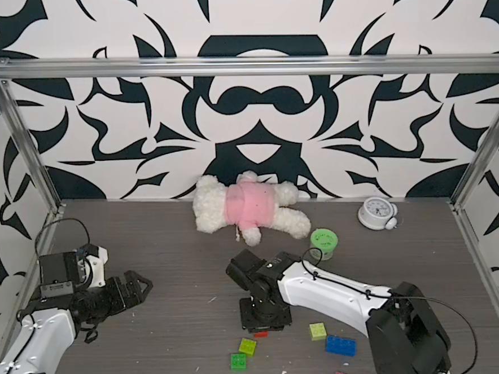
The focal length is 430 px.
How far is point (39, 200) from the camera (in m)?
1.235
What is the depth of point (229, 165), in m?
1.176
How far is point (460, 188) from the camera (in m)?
1.231
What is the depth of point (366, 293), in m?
0.595
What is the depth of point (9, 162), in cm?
106.6
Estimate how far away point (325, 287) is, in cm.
63.6
